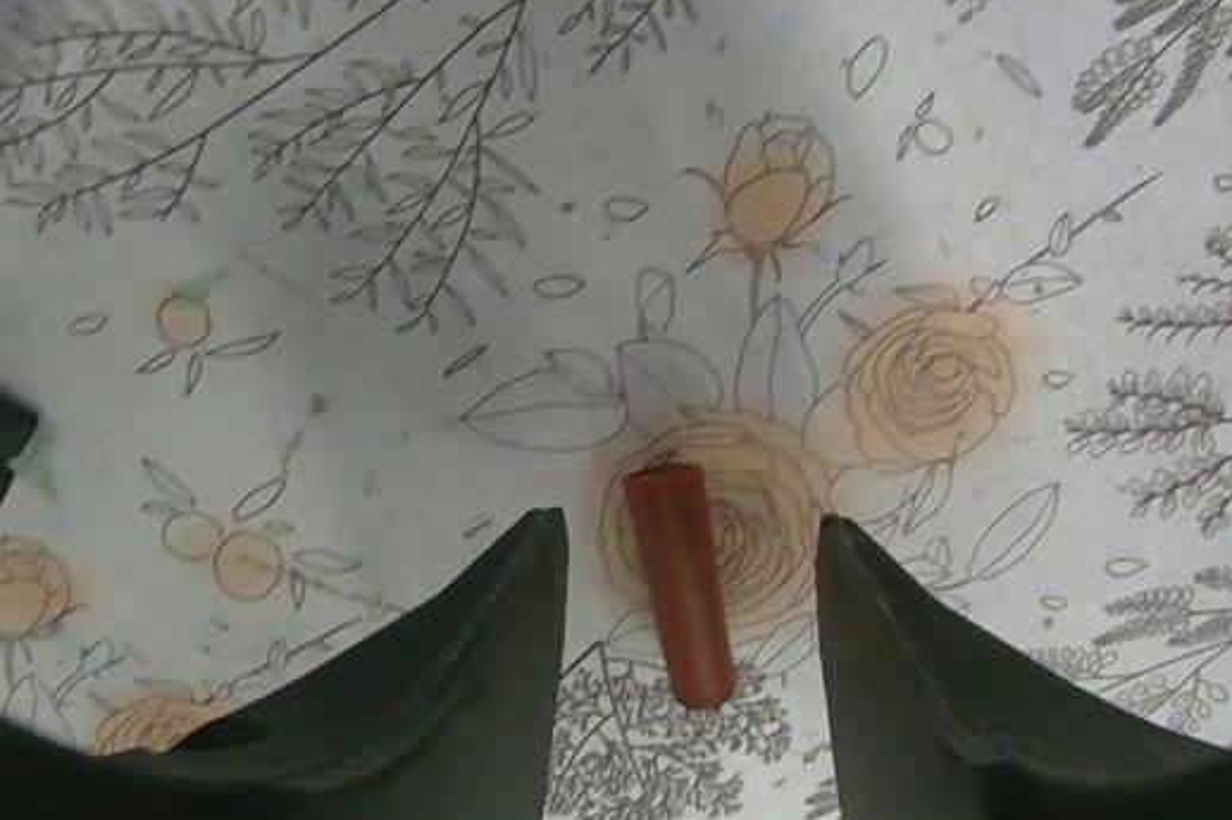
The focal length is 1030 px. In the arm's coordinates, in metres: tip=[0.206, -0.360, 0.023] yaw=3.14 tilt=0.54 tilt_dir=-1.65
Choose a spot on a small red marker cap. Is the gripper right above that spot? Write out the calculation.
Small red marker cap: pixel (666, 489)
Spot straight below the gripper: (694, 519)
Offset right in the image ≈ -0.004 m
Offset up in the image ≈ 0.005 m
Image right, in the arm's axes = (cos(yaw), sin(yaw)) = (cos(3.14), sin(3.14)) = (-1.000, 0.002)
Image up, in the arm's axes = (-sin(yaw), cos(yaw)) = (-0.002, -1.000)
Move = offset right × image right + offset up × image up = -0.004 × (-1.000, 0.002) + 0.005 × (-0.002, -1.000) = (0.004, -0.005) m
Goal = tip + move = (0.206, -0.360) + (0.004, -0.005) = (0.210, -0.365) m
Distance to move = √(0.004² + (-0.005)²) = 0.006 m
Lined up (within 0.02 m)? 0.006 < 0.02, so yes
